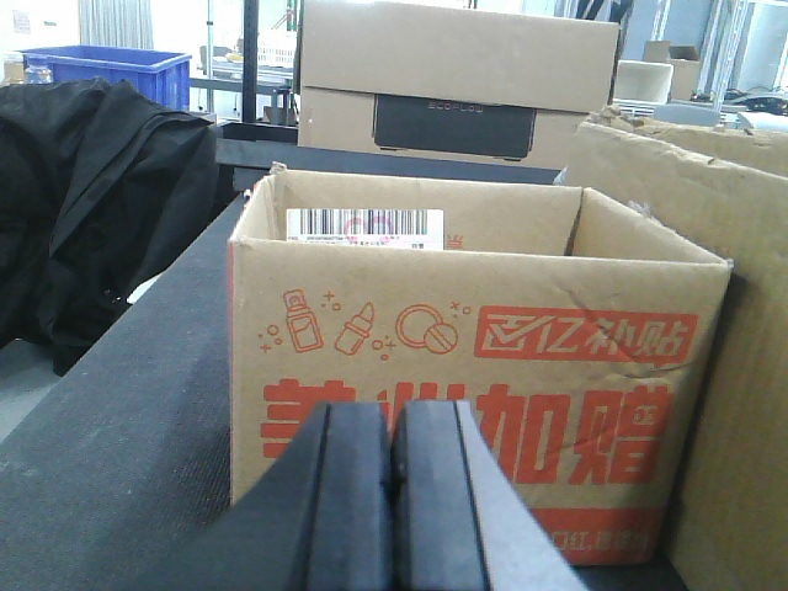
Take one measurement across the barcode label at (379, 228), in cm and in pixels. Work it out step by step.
Real size ≈ 10.0 cm
Opposite edges: (287, 227), (442, 229)
Size in pixels = √((442 − 287)² + (229 − 227)²) = 155 px
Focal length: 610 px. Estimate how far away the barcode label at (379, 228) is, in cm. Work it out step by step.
Depth = focal length × real size / size in pixels = 610 × 10.0 / 155 = 39.4 cm
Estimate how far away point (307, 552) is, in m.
0.07
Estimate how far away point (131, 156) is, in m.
1.02
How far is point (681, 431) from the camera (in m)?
0.28
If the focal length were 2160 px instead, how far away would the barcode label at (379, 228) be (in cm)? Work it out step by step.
Depth = focal length × real size / size in pixels = 2160 × 10.0 / 155 = 139.4 cm
